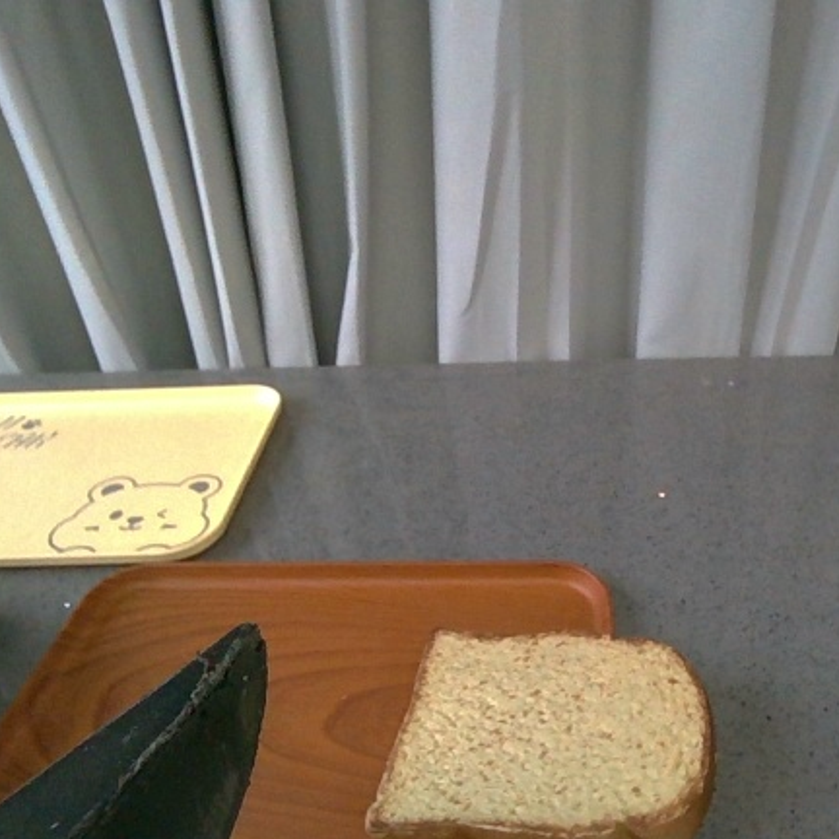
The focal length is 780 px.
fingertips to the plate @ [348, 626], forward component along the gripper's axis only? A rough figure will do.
0.26 m
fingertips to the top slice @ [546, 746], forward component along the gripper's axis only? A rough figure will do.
0.16 m
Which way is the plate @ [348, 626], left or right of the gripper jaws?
left
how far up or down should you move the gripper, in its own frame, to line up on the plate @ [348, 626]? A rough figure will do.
0.22 m down
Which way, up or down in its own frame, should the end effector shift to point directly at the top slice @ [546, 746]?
down
